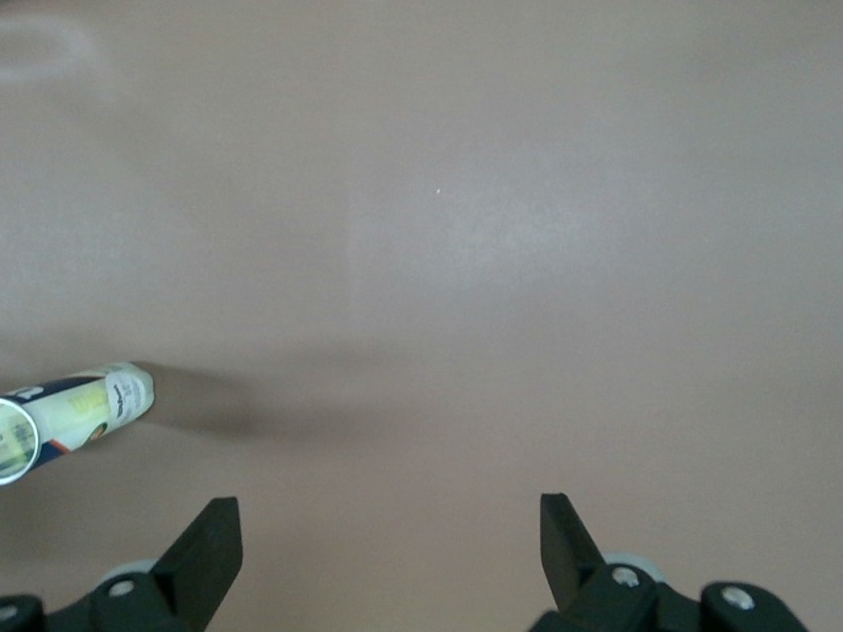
Should the end effector go left or right so it's aligned with the can @ (50,418)?
1. left
2. right
1.
